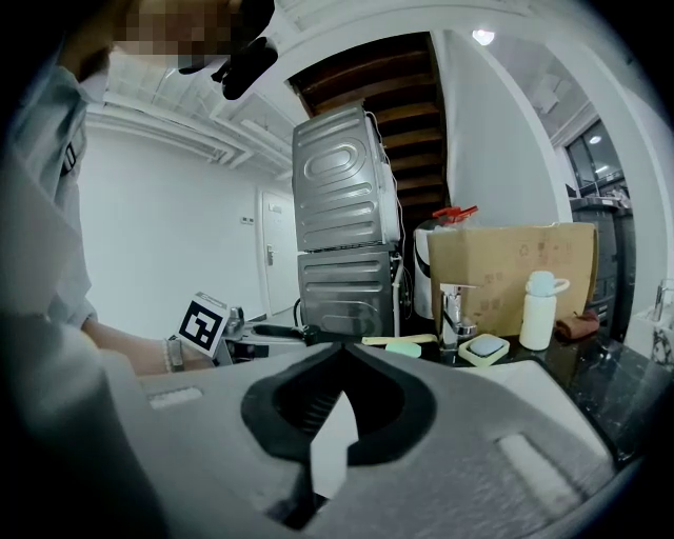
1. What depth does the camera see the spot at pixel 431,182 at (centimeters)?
164.7
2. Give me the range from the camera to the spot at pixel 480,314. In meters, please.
0.338
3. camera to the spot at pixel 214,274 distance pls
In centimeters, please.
158.9
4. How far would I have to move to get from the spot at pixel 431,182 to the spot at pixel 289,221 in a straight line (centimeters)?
234.3
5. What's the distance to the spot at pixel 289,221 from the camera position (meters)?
2.788
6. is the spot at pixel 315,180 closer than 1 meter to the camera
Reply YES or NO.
YES
